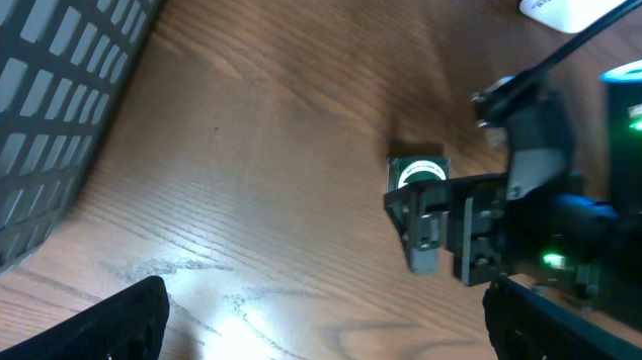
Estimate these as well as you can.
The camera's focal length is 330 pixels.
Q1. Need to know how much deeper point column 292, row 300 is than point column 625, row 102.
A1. 9.1 inches

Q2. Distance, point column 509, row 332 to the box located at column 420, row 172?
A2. 10.7 inches

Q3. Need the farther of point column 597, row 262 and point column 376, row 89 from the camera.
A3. point column 376, row 89

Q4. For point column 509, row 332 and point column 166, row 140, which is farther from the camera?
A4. point column 166, row 140

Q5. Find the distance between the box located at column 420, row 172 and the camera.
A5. 13.4 inches

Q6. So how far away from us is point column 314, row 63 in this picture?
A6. 13.5 inches

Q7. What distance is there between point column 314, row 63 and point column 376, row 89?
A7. 2.8 inches

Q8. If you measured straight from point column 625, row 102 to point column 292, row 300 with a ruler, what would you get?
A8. 12.5 inches

